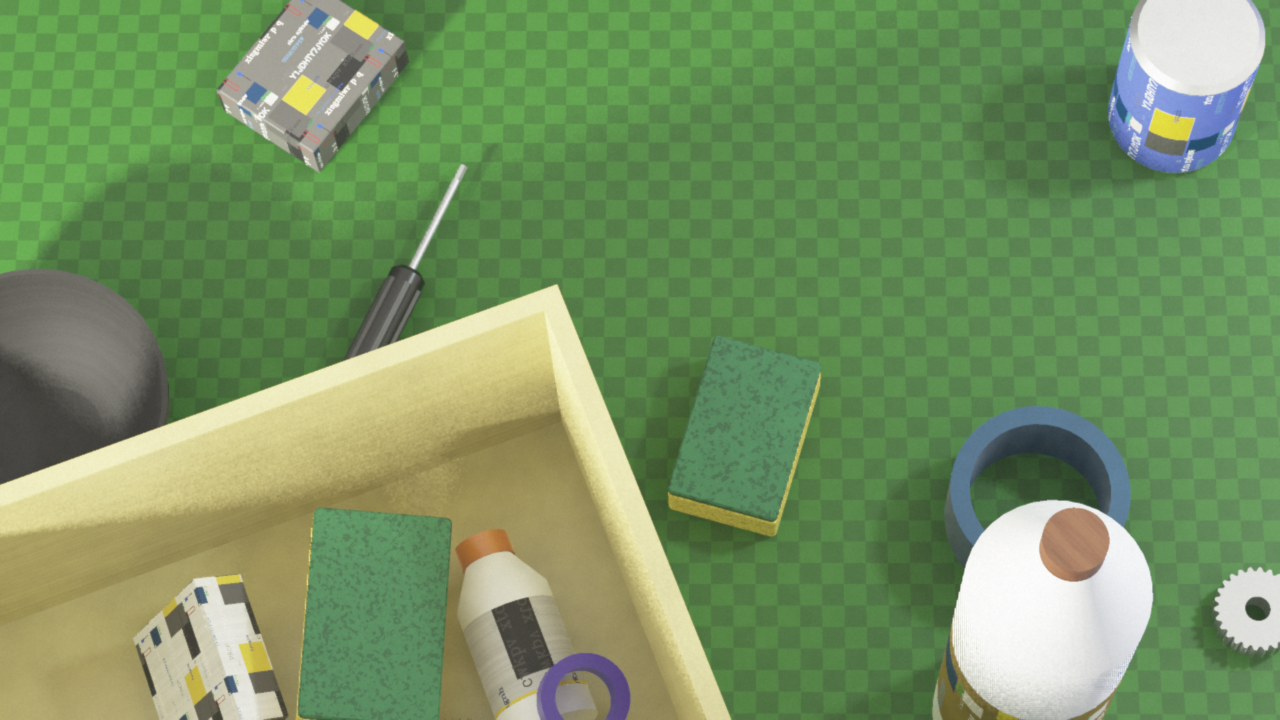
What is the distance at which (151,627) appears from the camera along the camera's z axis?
1.60 m

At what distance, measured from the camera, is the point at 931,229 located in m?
1.71

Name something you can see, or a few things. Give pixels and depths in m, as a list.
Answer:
- bottle (515, 631): 1.579 m

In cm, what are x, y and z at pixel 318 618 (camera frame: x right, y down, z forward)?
(-16.7, 13.4, 154.6)

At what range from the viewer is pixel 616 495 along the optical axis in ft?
4.89

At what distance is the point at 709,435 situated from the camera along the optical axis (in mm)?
1639

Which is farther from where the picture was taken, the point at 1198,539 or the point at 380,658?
the point at 1198,539

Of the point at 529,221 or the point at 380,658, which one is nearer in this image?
the point at 380,658

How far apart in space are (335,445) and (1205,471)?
18.98 inches

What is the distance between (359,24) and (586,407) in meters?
0.35

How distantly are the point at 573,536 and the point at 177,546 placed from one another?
0.22 m

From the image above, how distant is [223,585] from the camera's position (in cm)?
158.0

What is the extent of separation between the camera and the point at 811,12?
176.6cm

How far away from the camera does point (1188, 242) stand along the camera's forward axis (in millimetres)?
1707

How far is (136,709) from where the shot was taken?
63.91 inches

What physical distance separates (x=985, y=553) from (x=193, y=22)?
0.65 metres

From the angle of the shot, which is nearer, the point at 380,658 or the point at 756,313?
the point at 380,658

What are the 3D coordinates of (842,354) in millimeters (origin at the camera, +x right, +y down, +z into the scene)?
(115, -3, 1688)
